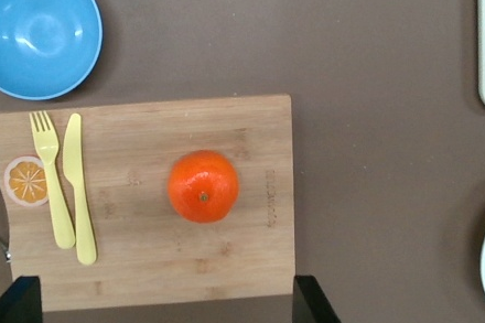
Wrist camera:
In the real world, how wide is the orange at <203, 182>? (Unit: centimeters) 7.1 centimeters.
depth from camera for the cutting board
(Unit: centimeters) 49.2 centimeters.
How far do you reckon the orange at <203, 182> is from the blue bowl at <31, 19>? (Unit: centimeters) 24.7 centimeters.
